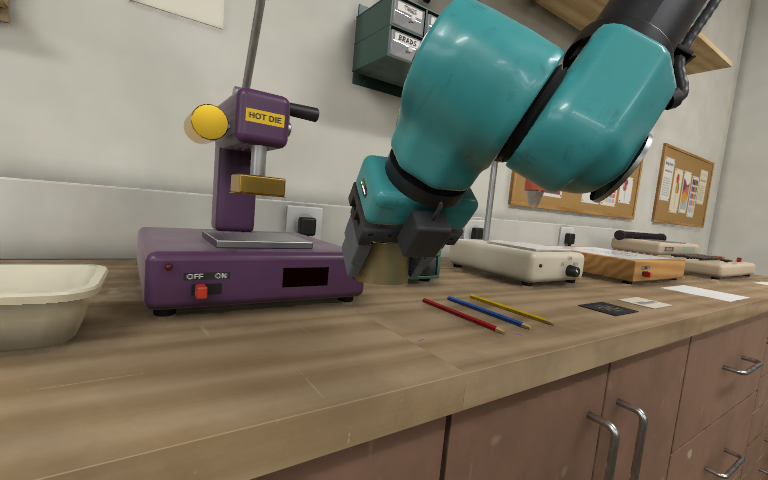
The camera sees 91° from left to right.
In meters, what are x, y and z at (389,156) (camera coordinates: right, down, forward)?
(0.004, -0.065, 0.298)

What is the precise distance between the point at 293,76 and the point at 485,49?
2.382ft

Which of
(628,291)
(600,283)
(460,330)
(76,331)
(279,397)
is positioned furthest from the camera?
(600,283)

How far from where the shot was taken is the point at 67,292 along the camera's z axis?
0.954 ft

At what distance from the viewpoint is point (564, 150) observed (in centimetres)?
21.9

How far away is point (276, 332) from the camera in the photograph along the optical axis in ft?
1.264

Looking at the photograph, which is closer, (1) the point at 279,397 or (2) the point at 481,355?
(1) the point at 279,397

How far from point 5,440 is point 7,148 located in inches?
24.63

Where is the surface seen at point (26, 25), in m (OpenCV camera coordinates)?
(-0.562, -0.337, 0.599)

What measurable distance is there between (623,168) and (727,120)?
3.036m

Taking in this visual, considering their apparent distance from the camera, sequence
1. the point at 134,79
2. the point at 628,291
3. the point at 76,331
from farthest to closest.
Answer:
the point at 628,291 → the point at 134,79 → the point at 76,331

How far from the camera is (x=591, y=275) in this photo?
102.6 centimetres

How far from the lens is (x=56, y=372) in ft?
0.879

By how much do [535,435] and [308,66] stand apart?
32.31 inches

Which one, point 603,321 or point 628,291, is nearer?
point 603,321

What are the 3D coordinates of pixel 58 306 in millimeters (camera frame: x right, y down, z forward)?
(-252, 52, 295)

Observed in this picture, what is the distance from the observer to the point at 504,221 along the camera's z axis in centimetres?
122.6

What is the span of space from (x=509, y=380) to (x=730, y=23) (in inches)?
117.33

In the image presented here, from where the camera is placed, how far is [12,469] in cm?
17.8

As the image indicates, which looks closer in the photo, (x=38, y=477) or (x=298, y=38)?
(x=38, y=477)

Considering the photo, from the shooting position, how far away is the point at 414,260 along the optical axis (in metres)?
0.386

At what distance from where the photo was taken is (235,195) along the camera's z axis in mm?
600

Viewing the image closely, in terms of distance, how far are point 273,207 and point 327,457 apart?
60.2 cm
